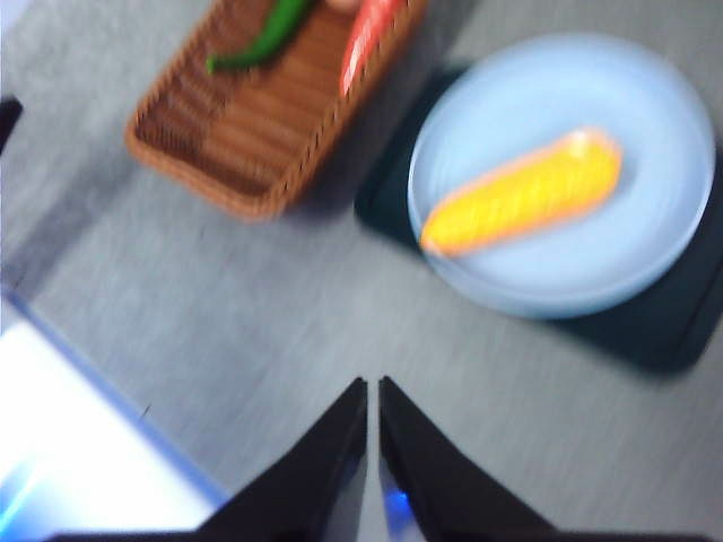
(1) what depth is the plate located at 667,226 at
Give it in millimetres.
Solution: Around 333 millimetres.
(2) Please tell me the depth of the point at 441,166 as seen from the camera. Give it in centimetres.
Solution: 40.2 centimetres or so.
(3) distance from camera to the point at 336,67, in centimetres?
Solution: It's about 47.2 centimetres away.
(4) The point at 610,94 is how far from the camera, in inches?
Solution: Around 15.0 inches.
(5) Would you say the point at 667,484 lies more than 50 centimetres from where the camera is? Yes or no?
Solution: No.
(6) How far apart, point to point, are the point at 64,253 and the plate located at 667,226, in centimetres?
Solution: About 53.1 centimetres apart.
